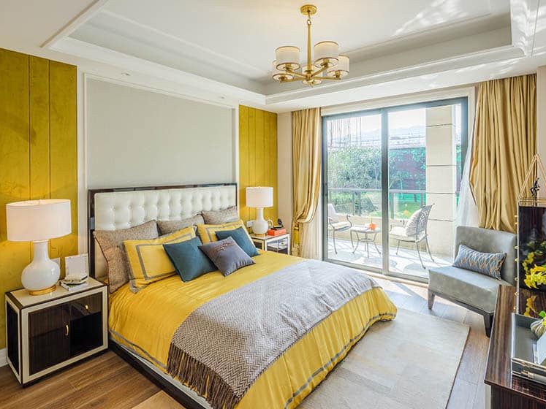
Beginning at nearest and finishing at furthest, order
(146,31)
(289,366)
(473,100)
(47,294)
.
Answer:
(289,366) → (47,294) → (146,31) → (473,100)

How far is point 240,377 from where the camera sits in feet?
5.88

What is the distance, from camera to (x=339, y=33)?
3.09 metres

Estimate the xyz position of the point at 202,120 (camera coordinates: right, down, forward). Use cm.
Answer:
(-88, -106, 415)

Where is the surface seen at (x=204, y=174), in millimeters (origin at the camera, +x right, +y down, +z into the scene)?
(-880, -390, 4215)

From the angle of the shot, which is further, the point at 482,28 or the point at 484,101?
the point at 484,101

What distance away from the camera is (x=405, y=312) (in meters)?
3.43

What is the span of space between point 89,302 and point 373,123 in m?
3.99

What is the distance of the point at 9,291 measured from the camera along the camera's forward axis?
269 cm

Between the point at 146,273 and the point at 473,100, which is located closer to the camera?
the point at 146,273

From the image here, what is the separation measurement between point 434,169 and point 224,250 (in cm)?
282

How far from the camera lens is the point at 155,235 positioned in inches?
131

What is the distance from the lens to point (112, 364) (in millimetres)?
2670

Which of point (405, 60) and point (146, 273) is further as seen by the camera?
point (405, 60)

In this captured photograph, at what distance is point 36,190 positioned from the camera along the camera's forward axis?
2.81 metres

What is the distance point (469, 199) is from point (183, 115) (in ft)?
11.5

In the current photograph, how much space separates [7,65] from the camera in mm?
2641

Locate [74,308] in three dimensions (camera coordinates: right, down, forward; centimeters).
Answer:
(-156, 82, 263)

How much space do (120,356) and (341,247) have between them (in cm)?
341

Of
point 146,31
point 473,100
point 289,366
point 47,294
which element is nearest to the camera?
point 289,366

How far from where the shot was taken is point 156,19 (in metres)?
2.82

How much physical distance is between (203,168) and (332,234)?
7.51 ft

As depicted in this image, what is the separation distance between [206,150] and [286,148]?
156 centimetres
